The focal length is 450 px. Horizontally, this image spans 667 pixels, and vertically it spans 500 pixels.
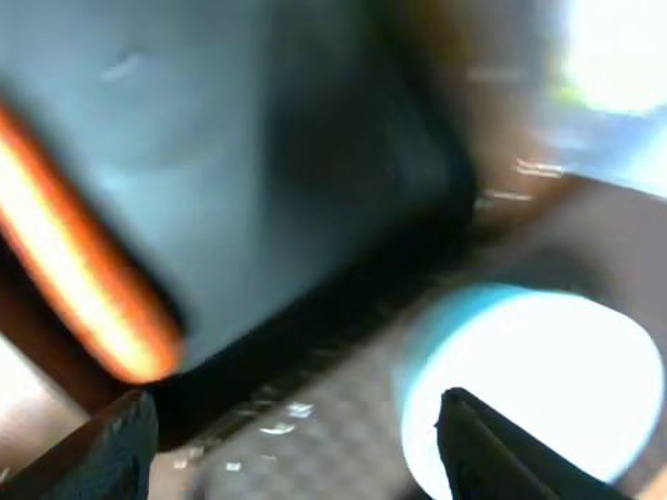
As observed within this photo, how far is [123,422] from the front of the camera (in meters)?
0.076

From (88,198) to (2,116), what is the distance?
0.042 metres

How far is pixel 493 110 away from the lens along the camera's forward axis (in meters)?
0.215

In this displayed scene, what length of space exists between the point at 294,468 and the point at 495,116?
0.687 ft

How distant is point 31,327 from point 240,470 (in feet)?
0.424

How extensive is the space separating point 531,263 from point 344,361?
0.361 ft

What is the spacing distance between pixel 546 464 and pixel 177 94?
171 mm

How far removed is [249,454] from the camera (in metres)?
0.239

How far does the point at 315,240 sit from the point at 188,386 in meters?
0.095

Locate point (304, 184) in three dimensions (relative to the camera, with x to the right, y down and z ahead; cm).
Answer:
(-1.3, -2.9, 20.1)

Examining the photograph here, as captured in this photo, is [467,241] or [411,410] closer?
[411,410]

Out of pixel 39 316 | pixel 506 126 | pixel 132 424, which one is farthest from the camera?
pixel 506 126

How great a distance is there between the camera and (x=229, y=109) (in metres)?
0.182

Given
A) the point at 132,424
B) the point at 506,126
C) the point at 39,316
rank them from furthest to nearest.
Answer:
the point at 506,126
the point at 39,316
the point at 132,424

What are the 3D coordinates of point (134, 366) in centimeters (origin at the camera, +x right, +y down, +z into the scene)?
(-8.7, 5.1, 18.9)

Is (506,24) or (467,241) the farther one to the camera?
(467,241)

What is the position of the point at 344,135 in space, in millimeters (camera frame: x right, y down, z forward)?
(4, -50, 199)

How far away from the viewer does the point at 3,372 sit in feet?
0.628

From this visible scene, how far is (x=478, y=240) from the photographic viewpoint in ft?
0.764

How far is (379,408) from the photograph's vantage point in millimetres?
249

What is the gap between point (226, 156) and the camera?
0.188 m

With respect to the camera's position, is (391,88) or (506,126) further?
(506,126)

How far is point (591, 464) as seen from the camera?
24.0 cm
